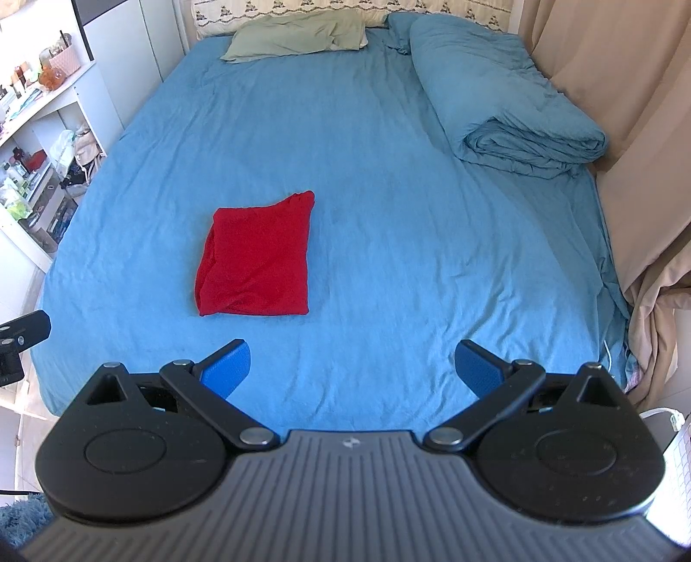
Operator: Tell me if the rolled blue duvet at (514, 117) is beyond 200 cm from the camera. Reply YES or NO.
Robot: NO
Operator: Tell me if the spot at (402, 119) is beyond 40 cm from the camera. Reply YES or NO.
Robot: YES
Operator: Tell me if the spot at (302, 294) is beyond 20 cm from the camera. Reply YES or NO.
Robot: YES
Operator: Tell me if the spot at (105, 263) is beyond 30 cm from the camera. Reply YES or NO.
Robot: YES
